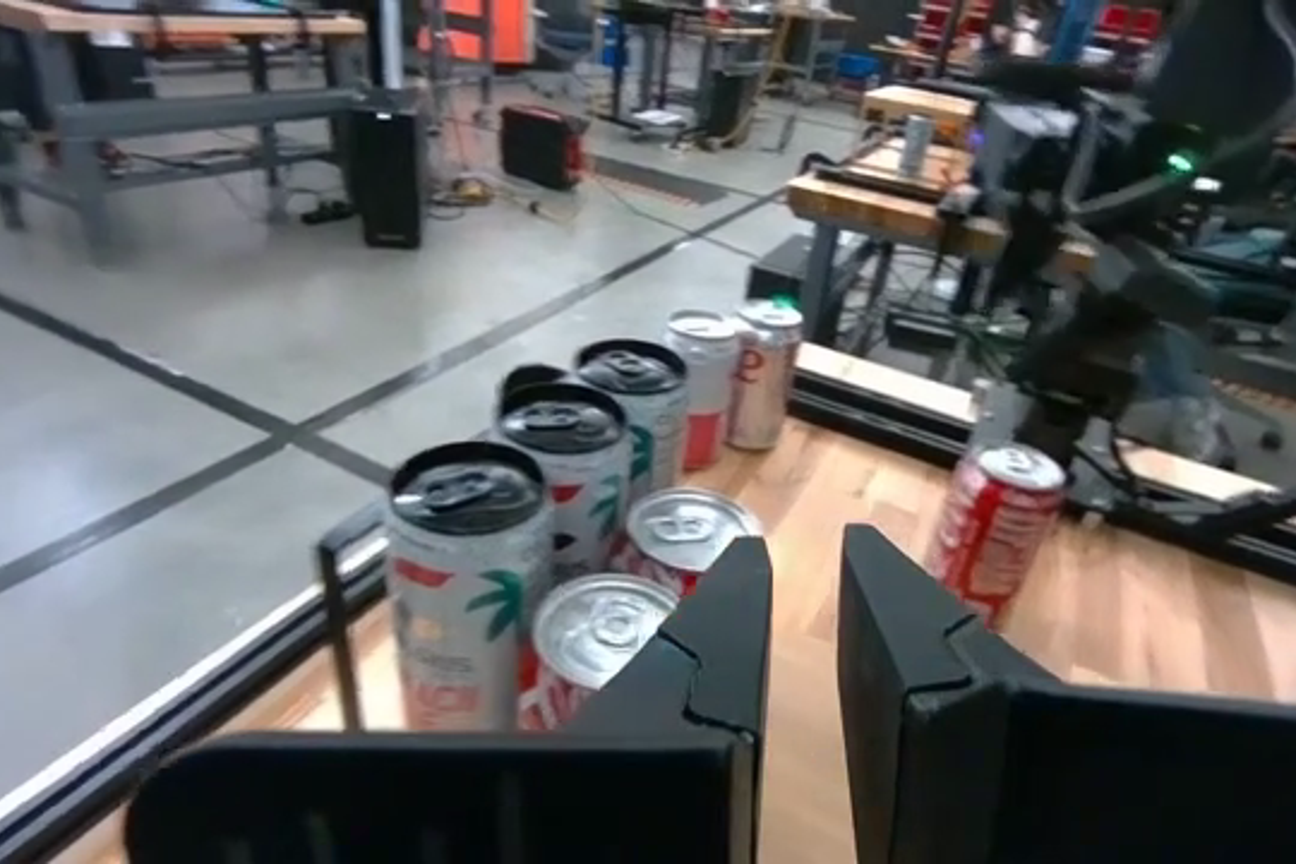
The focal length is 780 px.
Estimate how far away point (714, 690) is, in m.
0.063
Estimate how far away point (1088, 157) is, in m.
0.408
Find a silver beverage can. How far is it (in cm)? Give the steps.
Position in the image: (769, 320)
Edges: (759, 450), (771, 301)
Size in pixels = √((771 − 759)² + (450 − 301)²) = 149 px
True size ≈ 13.0 cm
Depth = focal length × true size / size in pixels = 780 × 13.0 / 149 = 68.1 cm
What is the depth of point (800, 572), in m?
0.569
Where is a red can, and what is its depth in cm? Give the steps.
Position in the image: (1002, 505)
Edges: (946, 504), (1037, 549)
Size in pixels = √((1037 − 946)² + (549 − 504)²) = 102 px
True size ≈ 6.2 cm
Depth = focal length × true size / size in pixels = 780 × 6.2 / 102 = 47.4 cm
